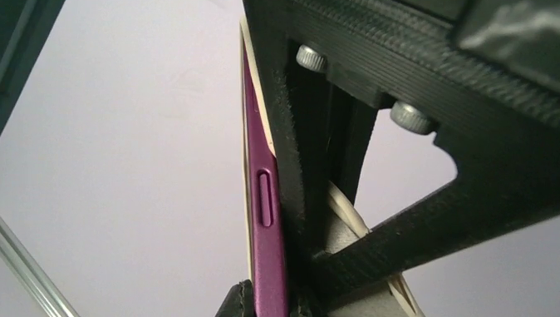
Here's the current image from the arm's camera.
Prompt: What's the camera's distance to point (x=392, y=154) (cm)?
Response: It's roughly 43.7 cm from the lens.

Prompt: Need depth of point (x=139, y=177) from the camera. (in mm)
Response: Roughly 530 mm from the viewpoint.

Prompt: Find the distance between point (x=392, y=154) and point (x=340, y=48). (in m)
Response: About 0.402 m.

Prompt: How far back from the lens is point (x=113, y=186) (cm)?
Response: I'd estimate 54.8 cm.

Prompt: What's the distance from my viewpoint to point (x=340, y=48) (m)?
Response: That's 0.055 m.

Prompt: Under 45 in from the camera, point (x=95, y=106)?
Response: Yep.

